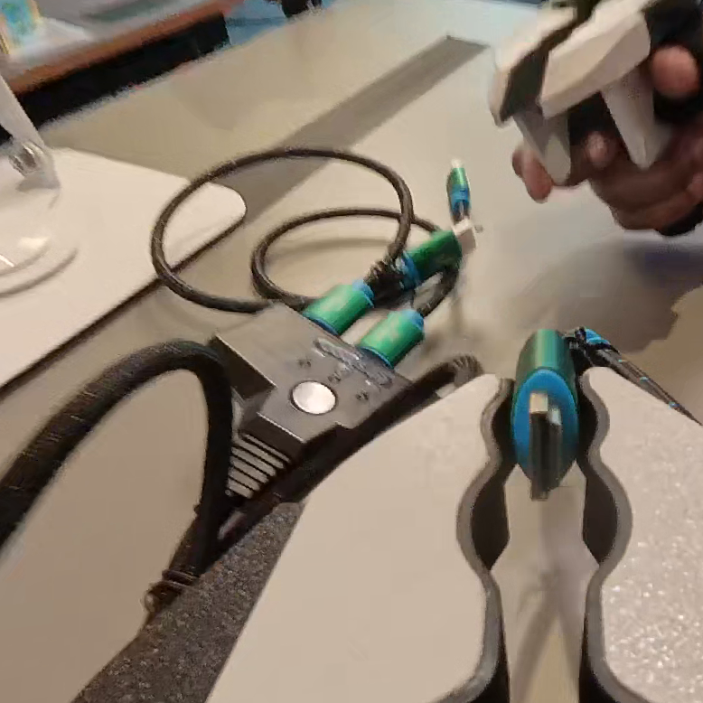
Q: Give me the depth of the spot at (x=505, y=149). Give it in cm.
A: 50.9 centimetres.
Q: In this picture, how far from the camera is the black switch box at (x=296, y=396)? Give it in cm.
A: 28.4 centimetres.
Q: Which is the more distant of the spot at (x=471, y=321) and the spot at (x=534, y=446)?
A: The spot at (x=471, y=321).
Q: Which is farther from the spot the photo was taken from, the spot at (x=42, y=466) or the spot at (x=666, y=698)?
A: The spot at (x=42, y=466).
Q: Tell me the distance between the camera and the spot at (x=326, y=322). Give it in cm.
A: 32.0 centimetres.
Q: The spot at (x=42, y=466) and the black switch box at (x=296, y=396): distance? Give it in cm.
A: 13.7 centimetres.
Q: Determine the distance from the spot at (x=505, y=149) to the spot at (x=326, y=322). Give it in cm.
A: 25.6 centimetres.
